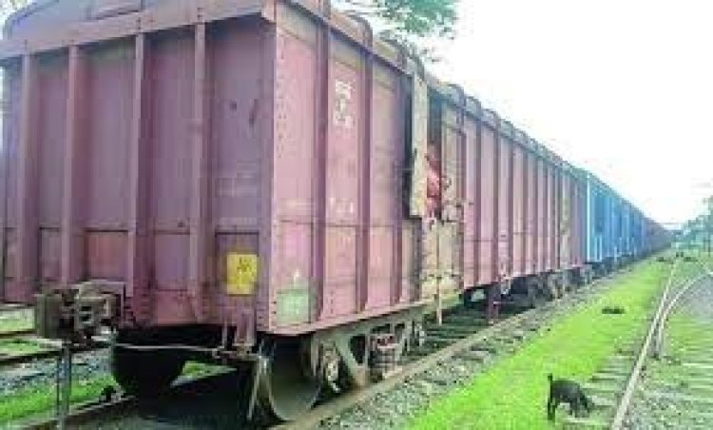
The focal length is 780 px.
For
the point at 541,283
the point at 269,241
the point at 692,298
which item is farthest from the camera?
the point at 692,298

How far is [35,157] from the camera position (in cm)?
679

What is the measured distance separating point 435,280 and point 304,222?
336 cm

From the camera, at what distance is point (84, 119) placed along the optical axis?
6434mm

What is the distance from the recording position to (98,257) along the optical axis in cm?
632

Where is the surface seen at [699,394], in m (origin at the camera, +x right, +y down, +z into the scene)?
(3.68, 1.92, 8.34)

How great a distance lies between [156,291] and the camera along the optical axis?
5.98 m

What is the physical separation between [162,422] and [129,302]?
144cm

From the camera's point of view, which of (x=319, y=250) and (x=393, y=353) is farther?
(x=393, y=353)

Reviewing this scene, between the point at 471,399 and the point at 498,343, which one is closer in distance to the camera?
the point at 471,399

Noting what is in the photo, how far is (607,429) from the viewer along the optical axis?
6.56m

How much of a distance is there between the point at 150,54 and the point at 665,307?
14.8 meters

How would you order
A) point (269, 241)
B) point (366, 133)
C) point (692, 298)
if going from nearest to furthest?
1. point (269, 241)
2. point (366, 133)
3. point (692, 298)

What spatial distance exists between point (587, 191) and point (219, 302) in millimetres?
19098

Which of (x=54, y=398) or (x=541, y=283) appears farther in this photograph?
(x=541, y=283)

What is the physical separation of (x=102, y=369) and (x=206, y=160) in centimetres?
452

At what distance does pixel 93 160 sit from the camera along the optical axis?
21.2 ft

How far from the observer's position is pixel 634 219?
42.8 metres

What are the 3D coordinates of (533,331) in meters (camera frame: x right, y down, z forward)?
(2.93, 1.92, 12.81)

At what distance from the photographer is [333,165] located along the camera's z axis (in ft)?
21.0

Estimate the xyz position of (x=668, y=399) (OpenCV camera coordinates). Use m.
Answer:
(3.20, 1.89, 7.96)

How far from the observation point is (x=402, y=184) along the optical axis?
791 cm

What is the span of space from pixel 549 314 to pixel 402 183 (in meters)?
8.49
